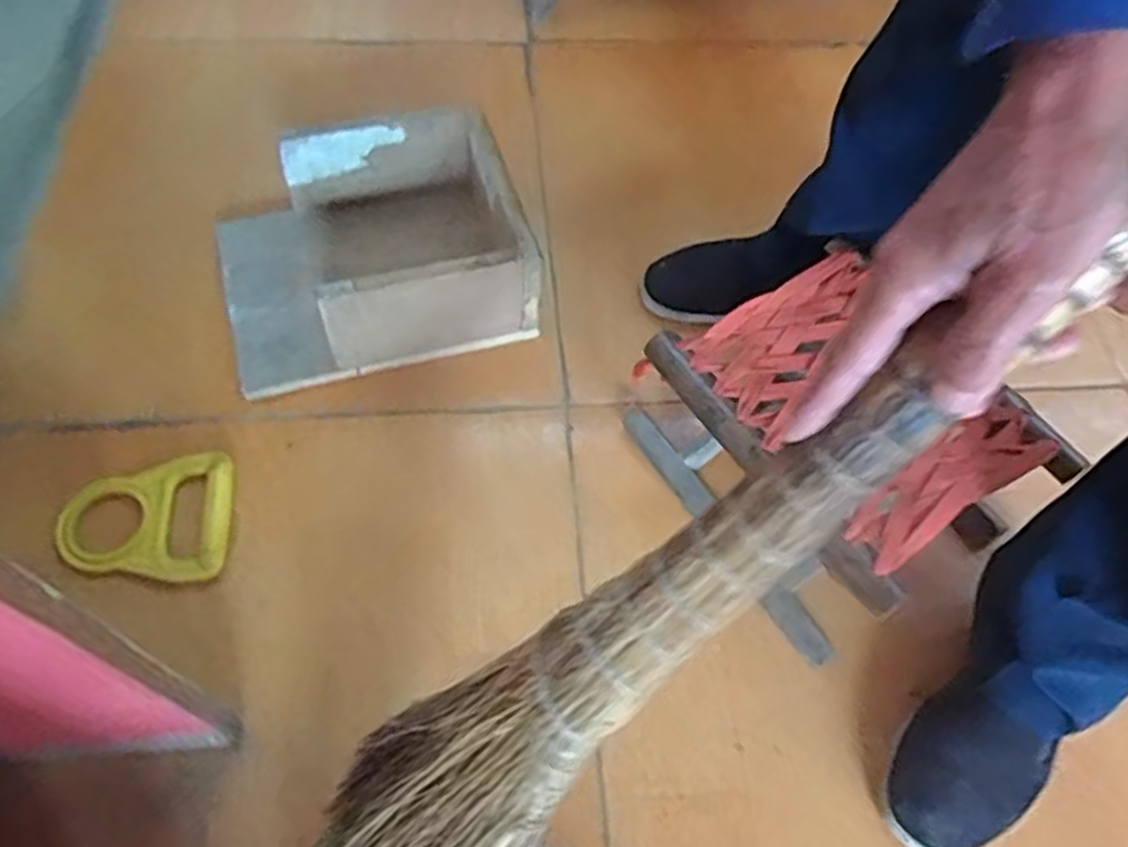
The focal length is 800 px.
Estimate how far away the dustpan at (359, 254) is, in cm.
82.1
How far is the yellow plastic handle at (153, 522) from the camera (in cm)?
71.2
